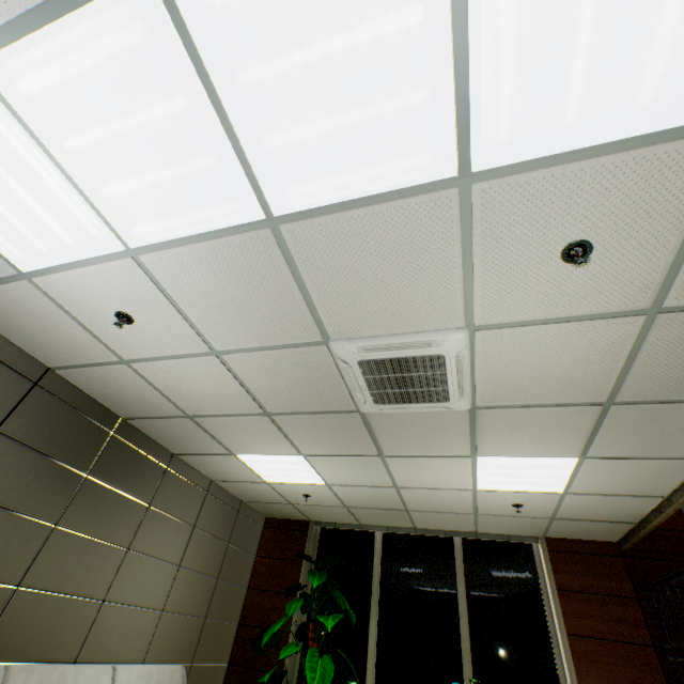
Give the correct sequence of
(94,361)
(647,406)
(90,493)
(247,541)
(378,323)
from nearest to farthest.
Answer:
(378,323) → (647,406) → (94,361) → (90,493) → (247,541)

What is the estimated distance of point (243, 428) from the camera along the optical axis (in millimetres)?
3902

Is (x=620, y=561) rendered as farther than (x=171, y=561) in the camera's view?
Yes

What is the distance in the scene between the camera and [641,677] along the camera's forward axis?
4.26 m

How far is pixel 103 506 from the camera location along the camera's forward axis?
385cm

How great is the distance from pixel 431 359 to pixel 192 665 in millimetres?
5752

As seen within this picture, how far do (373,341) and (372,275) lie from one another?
56 cm

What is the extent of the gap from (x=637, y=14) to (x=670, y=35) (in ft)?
0.47

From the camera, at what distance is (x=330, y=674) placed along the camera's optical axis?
14.0ft

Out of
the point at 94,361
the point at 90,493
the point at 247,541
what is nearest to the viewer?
the point at 94,361

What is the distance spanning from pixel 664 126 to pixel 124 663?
6413 millimetres

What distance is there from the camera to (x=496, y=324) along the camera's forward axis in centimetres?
223

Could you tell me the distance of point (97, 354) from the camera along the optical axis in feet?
10.3

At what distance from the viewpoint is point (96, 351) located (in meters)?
3.09

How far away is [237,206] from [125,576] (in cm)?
457

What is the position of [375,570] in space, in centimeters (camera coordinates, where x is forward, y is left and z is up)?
(591, -58, -395)

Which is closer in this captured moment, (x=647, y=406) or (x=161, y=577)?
(x=647, y=406)

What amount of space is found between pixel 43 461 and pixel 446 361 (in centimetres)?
390

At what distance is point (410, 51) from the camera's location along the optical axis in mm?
1264

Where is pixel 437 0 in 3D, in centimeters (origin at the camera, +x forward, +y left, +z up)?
(116, -32, 115)

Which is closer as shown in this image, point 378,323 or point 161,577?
point 378,323

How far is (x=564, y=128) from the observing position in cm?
138

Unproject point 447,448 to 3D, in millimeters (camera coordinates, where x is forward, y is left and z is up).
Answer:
(3605, -1110, -1121)
